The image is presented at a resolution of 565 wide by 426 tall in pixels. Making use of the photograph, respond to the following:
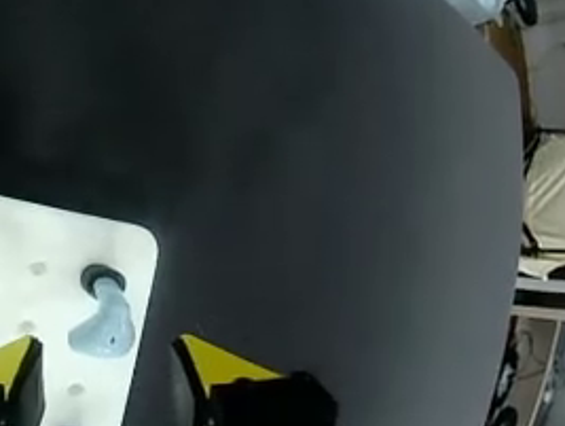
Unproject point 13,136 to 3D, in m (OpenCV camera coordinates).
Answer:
(-0.083, -0.024, 0.120)

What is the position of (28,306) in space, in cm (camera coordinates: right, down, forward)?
(-7.4, 3.0, 11.7)

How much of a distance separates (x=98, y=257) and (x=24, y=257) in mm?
24

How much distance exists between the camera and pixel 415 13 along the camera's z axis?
0.891 feet

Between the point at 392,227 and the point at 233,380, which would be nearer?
the point at 233,380

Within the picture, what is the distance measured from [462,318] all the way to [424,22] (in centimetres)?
20.4

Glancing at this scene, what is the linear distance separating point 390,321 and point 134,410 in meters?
0.150

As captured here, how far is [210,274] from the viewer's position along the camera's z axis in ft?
0.549

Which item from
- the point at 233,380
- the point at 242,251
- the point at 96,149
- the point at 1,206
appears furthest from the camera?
the point at 242,251

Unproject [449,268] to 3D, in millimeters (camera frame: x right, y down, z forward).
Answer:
(116, 37, 289)

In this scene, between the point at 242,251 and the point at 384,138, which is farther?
the point at 384,138

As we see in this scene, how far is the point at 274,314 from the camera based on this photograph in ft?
0.618

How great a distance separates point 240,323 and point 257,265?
24 mm

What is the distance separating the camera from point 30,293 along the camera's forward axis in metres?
0.118

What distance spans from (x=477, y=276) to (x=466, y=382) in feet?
0.279

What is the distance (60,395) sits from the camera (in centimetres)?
12.4

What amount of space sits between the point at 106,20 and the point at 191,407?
5.06 inches

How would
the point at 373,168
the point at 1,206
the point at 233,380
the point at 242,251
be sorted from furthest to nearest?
1. the point at 373,168
2. the point at 242,251
3. the point at 1,206
4. the point at 233,380

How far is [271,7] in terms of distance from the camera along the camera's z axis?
0.188 meters

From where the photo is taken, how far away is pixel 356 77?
22.4cm

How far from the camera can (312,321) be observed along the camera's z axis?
0.204 meters

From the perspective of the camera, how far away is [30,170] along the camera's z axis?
124mm

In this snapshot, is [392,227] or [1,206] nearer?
[1,206]
